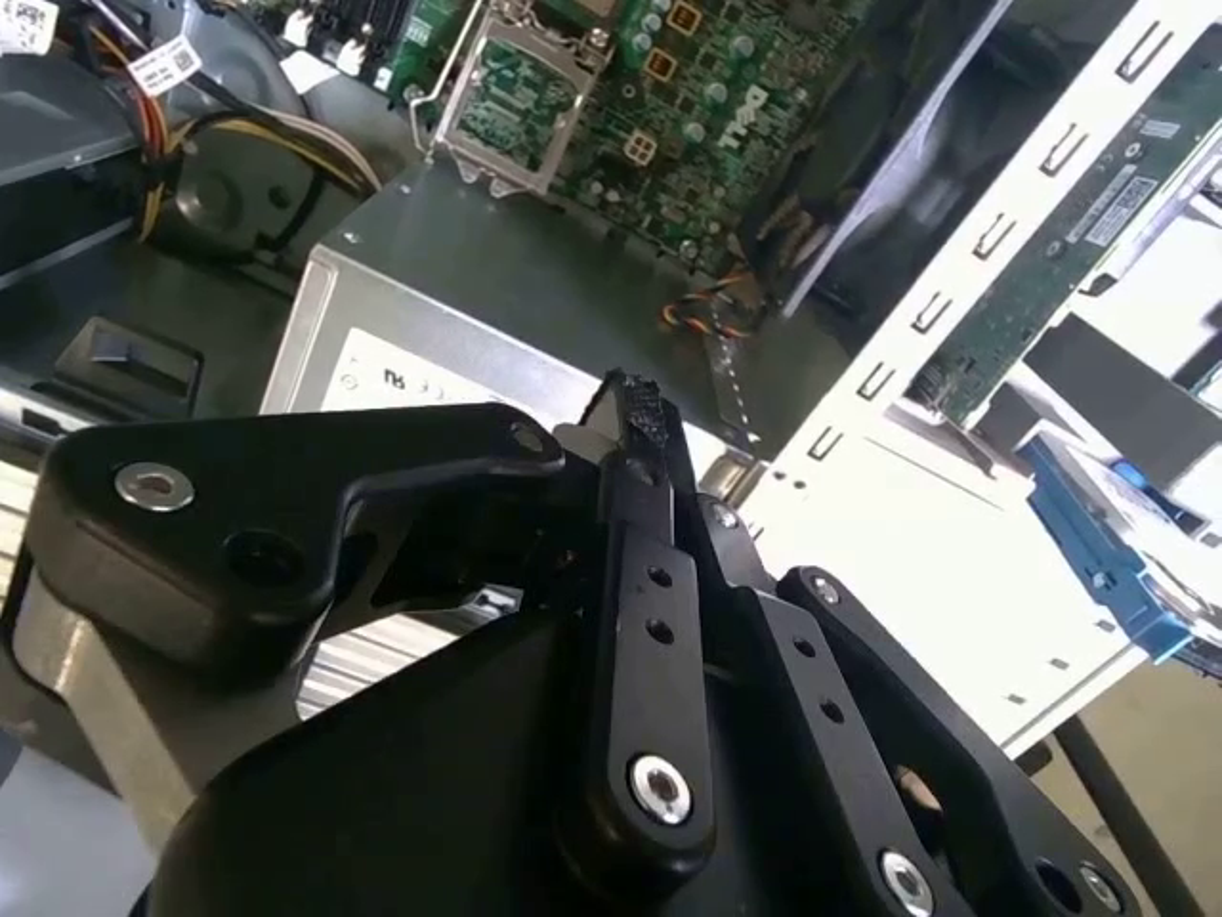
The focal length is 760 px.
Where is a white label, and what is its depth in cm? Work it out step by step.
Location: (172, 62)
Edge pixels: (138, 83), (194, 50)
Span in the image = √((194 - 138)² + (83 - 50)²) = 65 px
True span ≈ 2.4 cm
Depth = focal length × true span / span in the image = 760 × 2.4 / 65 = 28.1 cm
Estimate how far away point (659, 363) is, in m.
0.25
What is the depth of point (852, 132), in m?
0.22
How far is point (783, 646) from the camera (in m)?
0.09
